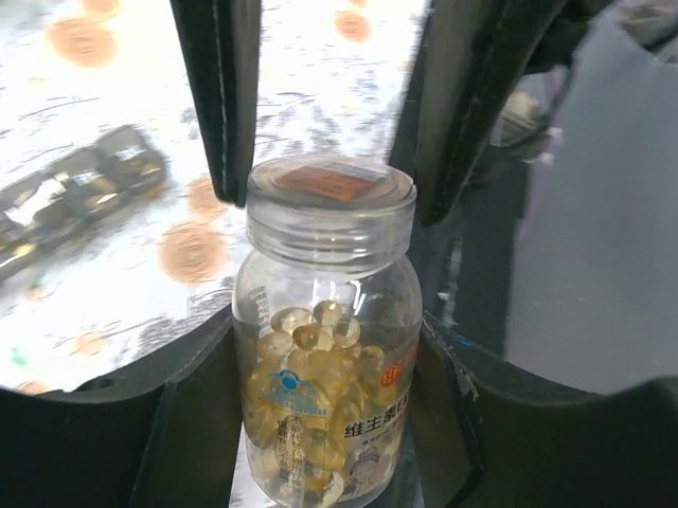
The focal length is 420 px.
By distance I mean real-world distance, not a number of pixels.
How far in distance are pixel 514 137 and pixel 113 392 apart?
16.48 inches

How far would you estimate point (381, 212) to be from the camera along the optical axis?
8.6cm

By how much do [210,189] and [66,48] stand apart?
140mm

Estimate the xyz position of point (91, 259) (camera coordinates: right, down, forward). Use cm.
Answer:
(-14.2, 0.1, 24.5)

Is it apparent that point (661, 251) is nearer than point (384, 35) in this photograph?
No

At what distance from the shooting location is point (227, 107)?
0.227ft

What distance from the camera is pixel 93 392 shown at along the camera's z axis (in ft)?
0.218

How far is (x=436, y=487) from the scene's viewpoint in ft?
0.307

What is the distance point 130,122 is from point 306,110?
0.130 meters

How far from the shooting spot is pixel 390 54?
383 millimetres

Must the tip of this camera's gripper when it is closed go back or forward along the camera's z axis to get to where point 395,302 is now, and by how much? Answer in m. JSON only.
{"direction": "back", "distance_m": 0.052}

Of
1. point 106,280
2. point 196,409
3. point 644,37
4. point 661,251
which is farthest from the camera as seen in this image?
point 644,37

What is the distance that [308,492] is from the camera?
10.7 centimetres

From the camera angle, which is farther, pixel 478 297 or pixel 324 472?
pixel 478 297

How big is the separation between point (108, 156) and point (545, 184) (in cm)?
37.0

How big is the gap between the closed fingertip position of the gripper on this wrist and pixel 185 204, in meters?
0.166

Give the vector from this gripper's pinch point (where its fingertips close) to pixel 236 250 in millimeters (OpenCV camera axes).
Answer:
(-61, -23, 127)

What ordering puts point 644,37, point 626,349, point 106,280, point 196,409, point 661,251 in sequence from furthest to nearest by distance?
point 644,37, point 661,251, point 626,349, point 106,280, point 196,409

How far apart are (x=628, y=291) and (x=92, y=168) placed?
0.452 m

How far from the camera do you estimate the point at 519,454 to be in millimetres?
55

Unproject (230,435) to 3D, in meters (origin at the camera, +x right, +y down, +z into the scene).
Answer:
(-0.027, 0.049, 0.113)

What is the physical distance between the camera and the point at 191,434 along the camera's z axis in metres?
0.083

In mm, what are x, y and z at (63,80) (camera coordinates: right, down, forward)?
(-179, -118, 274)

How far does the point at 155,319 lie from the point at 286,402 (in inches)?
6.89

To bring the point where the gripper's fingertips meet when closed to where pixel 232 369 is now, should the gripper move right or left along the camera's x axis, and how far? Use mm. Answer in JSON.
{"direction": "left", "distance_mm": 25}

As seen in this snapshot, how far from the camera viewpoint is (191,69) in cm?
6.5
